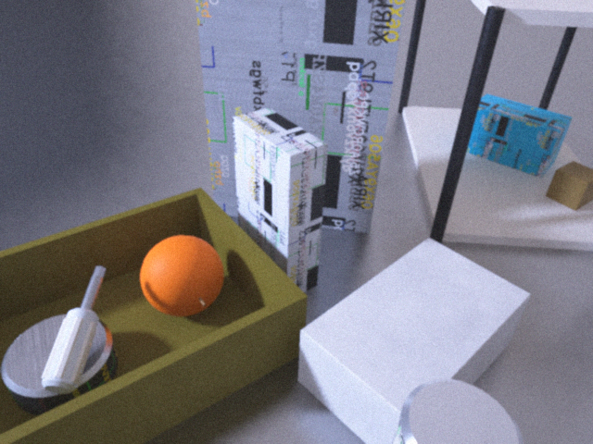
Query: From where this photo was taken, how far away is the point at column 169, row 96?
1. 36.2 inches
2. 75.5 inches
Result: 1. 36.2 inches
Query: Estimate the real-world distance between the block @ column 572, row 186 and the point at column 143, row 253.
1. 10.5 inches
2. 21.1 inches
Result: 2. 21.1 inches
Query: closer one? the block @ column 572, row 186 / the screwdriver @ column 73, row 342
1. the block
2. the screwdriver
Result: 2. the screwdriver
